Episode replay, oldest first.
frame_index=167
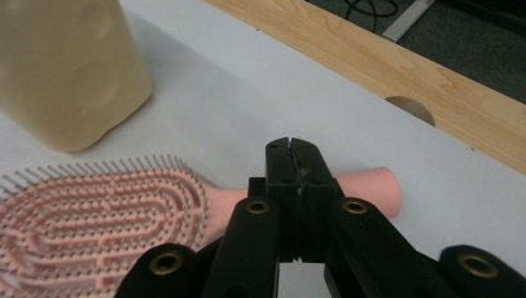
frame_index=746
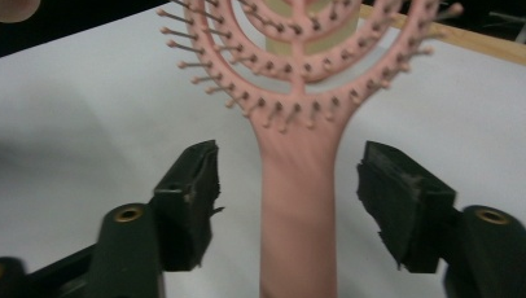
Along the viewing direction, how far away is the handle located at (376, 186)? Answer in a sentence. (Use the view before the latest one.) The estimated depth of the handle located at (376, 186) from the camera is 6.1 inches.
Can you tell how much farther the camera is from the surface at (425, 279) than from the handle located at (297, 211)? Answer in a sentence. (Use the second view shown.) How much farther the surface at (425, 279) is than the handle located at (297, 211) from the camera: 2.5 inches.
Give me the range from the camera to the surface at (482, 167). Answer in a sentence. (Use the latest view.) Looking through the camera, the surface at (482, 167) is about 8.5 inches away.
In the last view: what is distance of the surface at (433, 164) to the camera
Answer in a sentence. Seen from the camera, the surface at (433, 164) lies at a depth of 8.7 inches.
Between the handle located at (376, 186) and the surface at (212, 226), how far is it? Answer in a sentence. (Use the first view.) distance from the surface at (212, 226) to the handle located at (376, 186) is roughly 3.6 inches
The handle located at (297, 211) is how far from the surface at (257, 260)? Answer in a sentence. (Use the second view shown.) From the surface at (257, 260) to the handle located at (297, 211) it is 3.7 inches.
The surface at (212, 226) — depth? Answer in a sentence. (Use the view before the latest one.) Seen from the camera, the surface at (212, 226) lies at a depth of 5.8 inches.
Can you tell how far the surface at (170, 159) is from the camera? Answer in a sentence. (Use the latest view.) The depth of the surface at (170, 159) is 9.8 inches.
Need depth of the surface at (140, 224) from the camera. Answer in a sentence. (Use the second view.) The estimated depth of the surface at (140, 224) from the camera is 2.5 inches.
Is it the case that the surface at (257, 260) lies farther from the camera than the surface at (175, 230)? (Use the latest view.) yes
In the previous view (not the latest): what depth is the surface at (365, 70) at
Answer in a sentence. The depth of the surface at (365, 70) is 10.4 inches.
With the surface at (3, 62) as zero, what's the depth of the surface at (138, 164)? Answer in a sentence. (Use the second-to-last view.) The additional distance from the camera to the surface at (138, 164), beyond the surface at (3, 62), is 2.5 inches.
